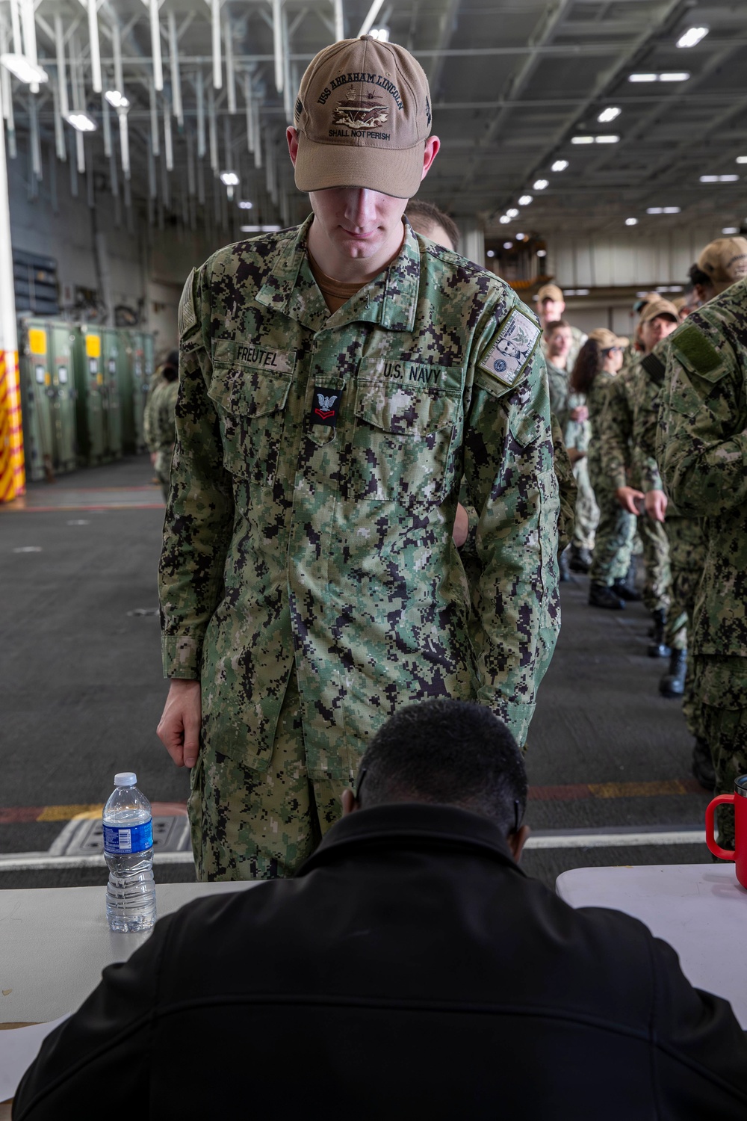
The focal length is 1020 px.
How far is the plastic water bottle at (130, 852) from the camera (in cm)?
139.7
